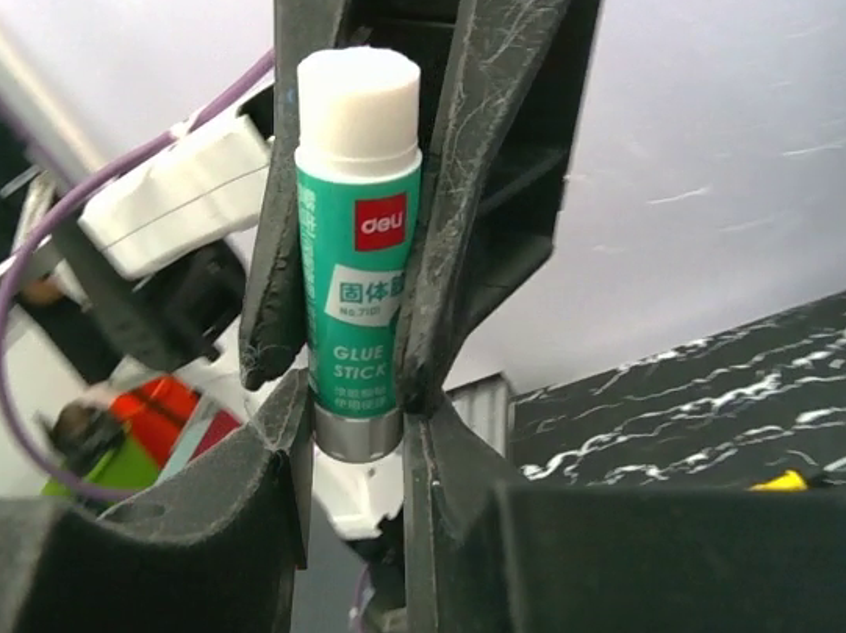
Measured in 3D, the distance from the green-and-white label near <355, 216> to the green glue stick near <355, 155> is 0.4 in.
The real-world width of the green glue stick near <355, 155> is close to 0.6 in.
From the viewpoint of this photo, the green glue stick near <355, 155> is 3.8 in away.
